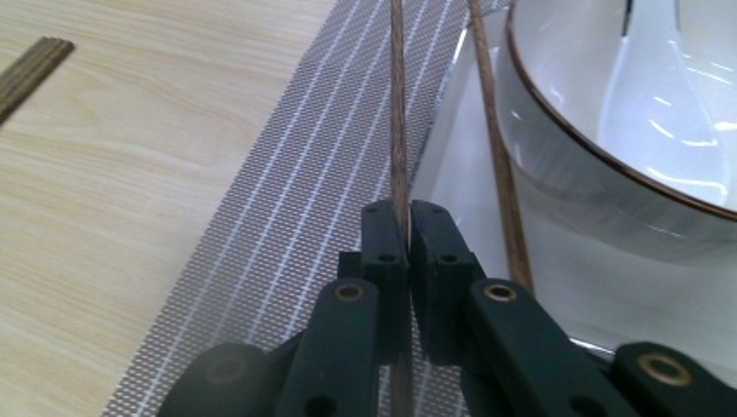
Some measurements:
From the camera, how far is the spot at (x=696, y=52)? The depth is 5.1 in.
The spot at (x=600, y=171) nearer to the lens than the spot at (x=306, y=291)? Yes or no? yes
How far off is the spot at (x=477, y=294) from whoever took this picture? It's about 2.8 in away.
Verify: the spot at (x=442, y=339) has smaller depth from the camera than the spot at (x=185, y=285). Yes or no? yes
